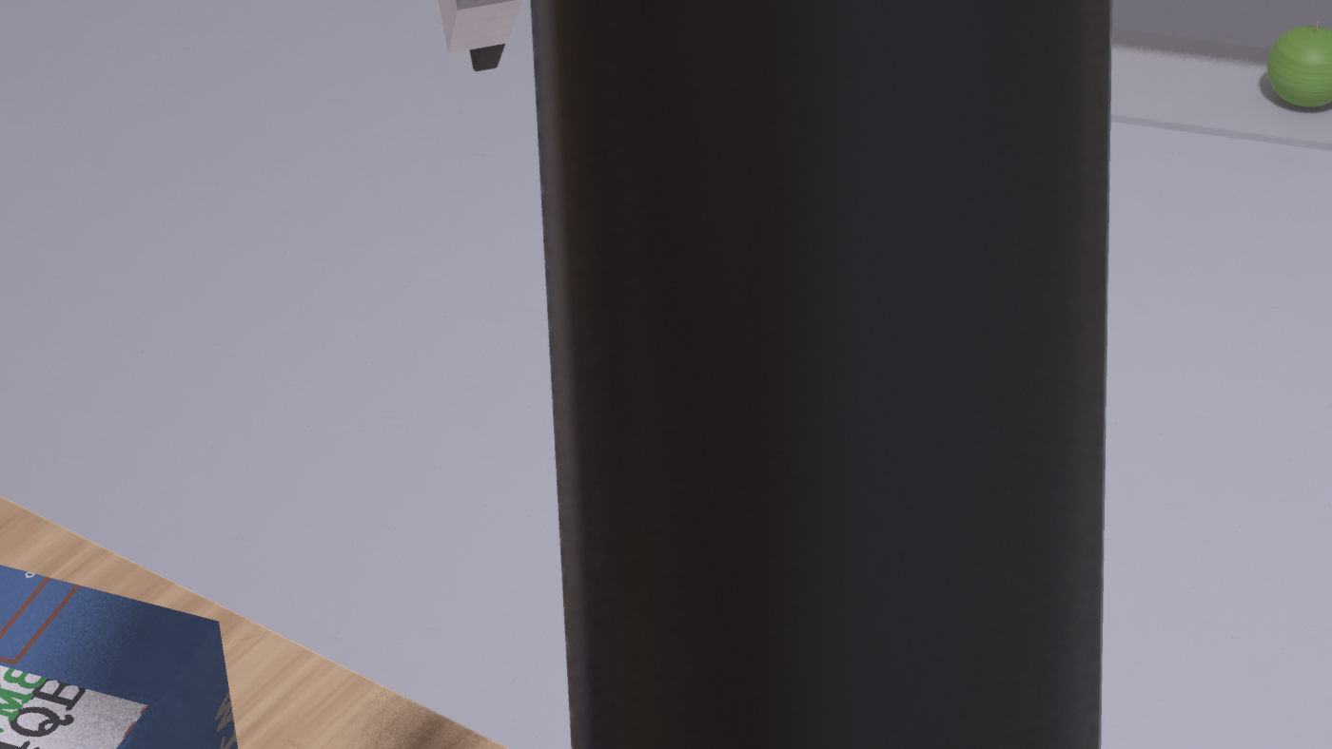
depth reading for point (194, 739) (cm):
48.7
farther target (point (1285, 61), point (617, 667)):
point (1285, 61)
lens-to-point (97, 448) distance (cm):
192.5
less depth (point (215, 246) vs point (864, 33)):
point (864, 33)
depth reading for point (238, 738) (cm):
69.2
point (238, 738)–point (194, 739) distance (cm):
20.8
